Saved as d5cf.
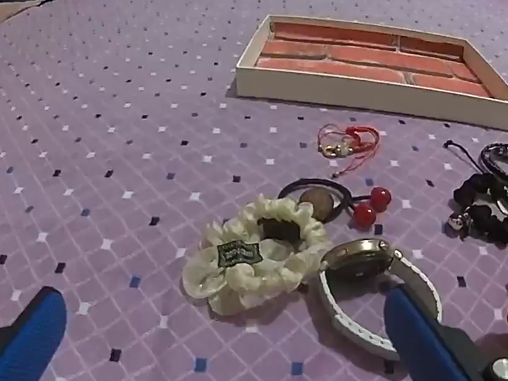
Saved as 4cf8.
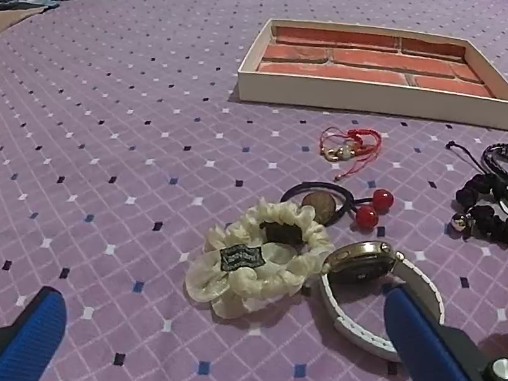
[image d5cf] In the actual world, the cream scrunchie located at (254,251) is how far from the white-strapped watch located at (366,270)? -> I'd say 0.068 meters.
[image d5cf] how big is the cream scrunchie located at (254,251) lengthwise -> 0.090 meters or so.
